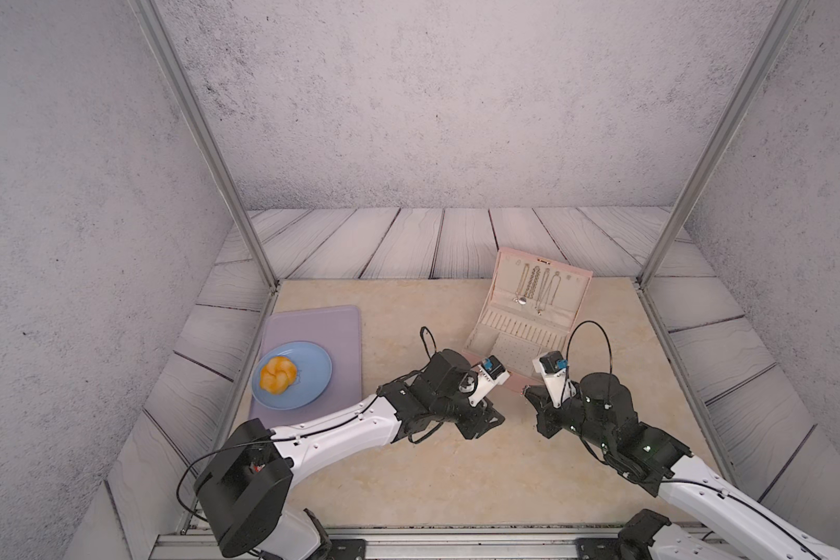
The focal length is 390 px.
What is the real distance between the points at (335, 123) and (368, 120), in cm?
7.5
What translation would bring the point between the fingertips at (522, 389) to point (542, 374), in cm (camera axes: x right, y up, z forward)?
1.4, 4.6, -9.6
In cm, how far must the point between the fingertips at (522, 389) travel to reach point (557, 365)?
13.9
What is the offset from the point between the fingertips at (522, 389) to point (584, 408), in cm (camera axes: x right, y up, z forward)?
6.1, 0.4, -16.5
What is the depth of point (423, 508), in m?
0.81
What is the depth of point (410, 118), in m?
0.90
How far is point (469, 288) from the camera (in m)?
1.22
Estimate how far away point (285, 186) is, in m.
1.03
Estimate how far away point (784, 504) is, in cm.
77.9
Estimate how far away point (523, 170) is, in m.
0.99
